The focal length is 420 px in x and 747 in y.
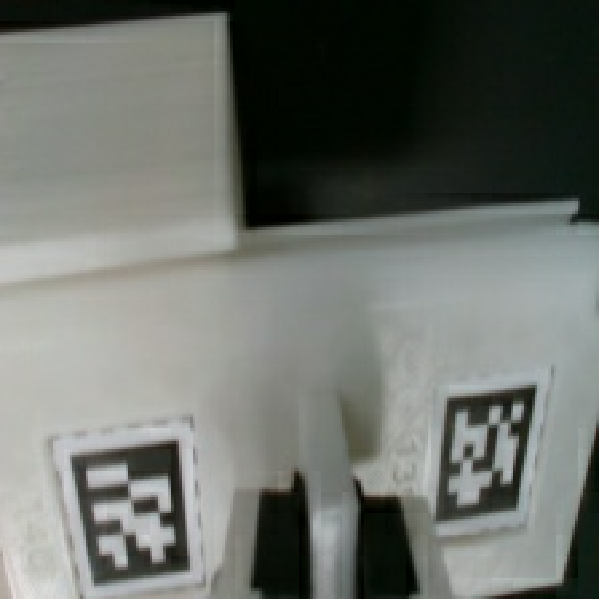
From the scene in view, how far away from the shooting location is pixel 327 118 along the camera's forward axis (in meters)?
0.13

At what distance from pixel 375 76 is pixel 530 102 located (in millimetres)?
51

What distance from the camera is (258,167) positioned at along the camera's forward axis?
128 millimetres

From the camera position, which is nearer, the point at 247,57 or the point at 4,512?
the point at 4,512

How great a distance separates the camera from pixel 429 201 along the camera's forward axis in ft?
0.46

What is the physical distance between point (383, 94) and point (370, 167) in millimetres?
14

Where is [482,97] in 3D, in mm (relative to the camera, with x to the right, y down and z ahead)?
(55, -34, 130)

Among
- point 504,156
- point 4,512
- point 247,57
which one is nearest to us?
point 4,512

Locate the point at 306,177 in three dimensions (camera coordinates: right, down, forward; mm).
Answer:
(1, -20, 131)

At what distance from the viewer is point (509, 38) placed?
0.12 meters

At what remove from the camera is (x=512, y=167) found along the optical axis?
0.461ft

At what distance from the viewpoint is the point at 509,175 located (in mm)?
141

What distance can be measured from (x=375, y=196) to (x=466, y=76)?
0.03 metres

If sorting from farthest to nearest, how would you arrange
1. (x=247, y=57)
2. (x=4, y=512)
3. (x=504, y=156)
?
(x=504, y=156) → (x=247, y=57) → (x=4, y=512)

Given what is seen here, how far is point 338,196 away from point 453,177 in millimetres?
38

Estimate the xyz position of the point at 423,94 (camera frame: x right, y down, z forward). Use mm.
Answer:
(36, -34, 127)

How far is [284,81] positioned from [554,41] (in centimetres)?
8.2

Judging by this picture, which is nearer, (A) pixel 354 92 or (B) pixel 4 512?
(B) pixel 4 512

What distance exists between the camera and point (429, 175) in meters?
0.14

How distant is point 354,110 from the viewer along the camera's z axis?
0.413 ft

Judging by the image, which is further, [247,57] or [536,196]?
[536,196]

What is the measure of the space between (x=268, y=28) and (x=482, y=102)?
0.07 metres

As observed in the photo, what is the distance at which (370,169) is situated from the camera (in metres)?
0.13
